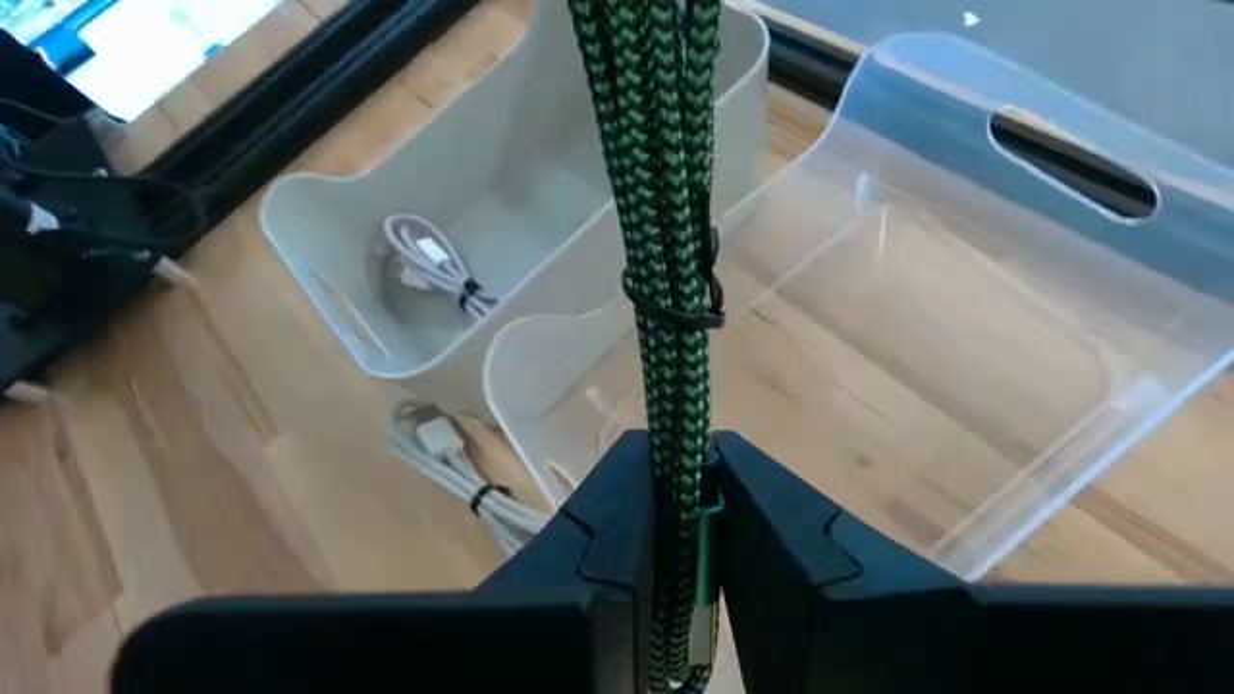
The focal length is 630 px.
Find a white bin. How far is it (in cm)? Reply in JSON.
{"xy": [978, 326], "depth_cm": 24.2}
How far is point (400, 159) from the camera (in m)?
0.299
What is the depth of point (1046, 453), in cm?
21.7
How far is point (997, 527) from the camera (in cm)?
21.1
